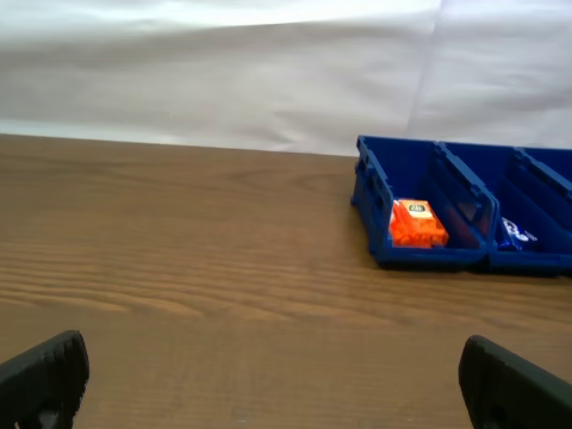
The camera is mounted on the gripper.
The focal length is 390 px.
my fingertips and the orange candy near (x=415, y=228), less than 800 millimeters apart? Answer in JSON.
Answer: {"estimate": true}
